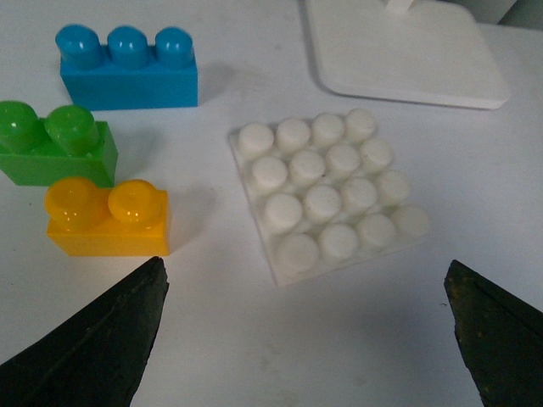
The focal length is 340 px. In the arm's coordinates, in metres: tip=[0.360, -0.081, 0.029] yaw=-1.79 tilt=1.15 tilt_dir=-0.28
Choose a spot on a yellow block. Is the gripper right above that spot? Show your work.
Yellow block: pixel (109, 217)
Going straight down, the gripper lands at: (249, 365)
Offset right in the picture ≈ -0.087 m
Offset up in the picture ≈ 0.061 m
Picture right, in the arm's axes = (cos(yaw), sin(yaw)) = (cos(-1.79), sin(-1.79)) = (-0.217, -0.976)
Picture up, in the arm's axes = (-sin(yaw), cos(yaw)) = (0.976, -0.217)
Move = offset right × picture right + offset up × picture up = -0.087 × (-0.217, -0.976) + 0.061 × (0.976, -0.217) = (0.078, 0.072) m
Goal = tip + move = (0.360, -0.081) + (0.078, 0.072) = (0.438, -0.009) m
Distance to move = √(0.078² + 0.072²) = 0.106 m
Lined up (within 0.02 m)? 0.106 ≥ 0.02, so no
